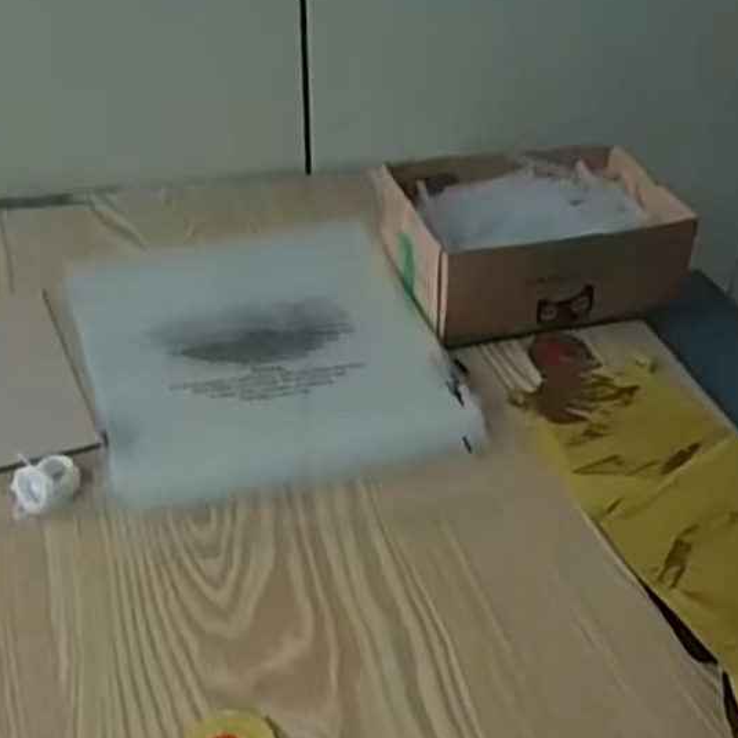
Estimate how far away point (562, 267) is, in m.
0.647
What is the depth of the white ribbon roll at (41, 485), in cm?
51.2
